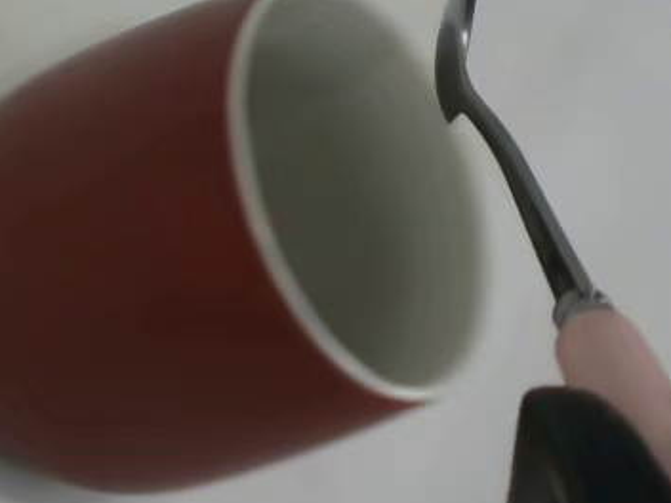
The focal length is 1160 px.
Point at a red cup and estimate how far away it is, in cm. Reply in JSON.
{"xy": [204, 235], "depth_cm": 18.7}
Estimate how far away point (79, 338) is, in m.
0.212
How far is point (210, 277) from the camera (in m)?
0.188
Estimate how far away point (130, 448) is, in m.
0.221
